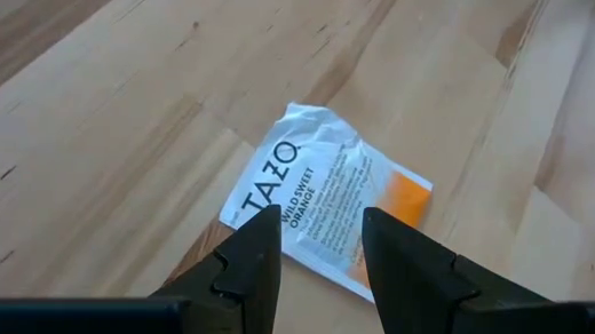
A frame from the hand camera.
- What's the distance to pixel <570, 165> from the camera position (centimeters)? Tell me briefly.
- Depth: 22.8 centimetres.
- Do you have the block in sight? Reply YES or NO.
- NO
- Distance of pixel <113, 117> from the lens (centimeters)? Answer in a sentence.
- I'd estimate 14.0 centimetres.
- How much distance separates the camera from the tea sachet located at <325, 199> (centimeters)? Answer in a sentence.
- Its depth is about 15.8 centimetres.
